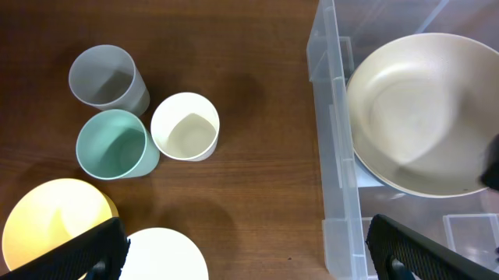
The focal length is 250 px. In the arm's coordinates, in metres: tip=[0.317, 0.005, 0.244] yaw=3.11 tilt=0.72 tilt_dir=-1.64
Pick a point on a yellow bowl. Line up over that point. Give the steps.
Yellow bowl: pixel (65, 207)
Spot straight below the gripper: (243, 214)
Error right in the image ~ -0.235 m
Error up in the image ~ 0.007 m
Image right, in the arm's axes = (cos(yaw), sin(yaw)) = (cos(3.11), sin(3.11)) = (-1.000, 0.032)
Image up, in the arm's axes = (-sin(yaw), cos(yaw)) = (-0.032, -1.000)
Move = error right * image right + error up * image up = -0.235 * (-1.000, 0.032) + 0.007 * (-0.032, -1.000) = (0.235, -0.015) m
Goal = tip + move = (0.317, 0.005) + (0.235, -0.015) = (0.552, -0.010) m
Length of the move = sqrt(0.235**2 + (-0.015)**2) = 0.235 m
Lined up before moving (within 0.02 m)? 0.235 >= 0.02, so no
